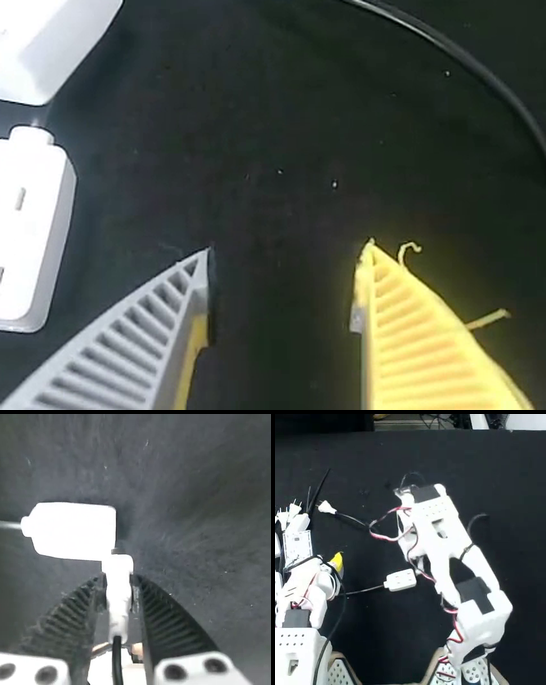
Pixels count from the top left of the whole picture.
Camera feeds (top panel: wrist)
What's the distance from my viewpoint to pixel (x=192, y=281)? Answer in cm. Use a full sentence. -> From the lens, pixel (x=192, y=281) is about 11.5 cm away.
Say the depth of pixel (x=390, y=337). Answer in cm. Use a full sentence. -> Looking through the camera, pixel (x=390, y=337) is about 10.8 cm away.
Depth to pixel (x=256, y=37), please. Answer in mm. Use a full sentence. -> From the lens, pixel (x=256, y=37) is about 211 mm away.
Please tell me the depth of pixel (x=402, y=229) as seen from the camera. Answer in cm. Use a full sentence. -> Measured from the camera, pixel (x=402, y=229) is 18.7 cm away.
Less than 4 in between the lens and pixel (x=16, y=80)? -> no
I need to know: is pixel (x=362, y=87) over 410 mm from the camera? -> no
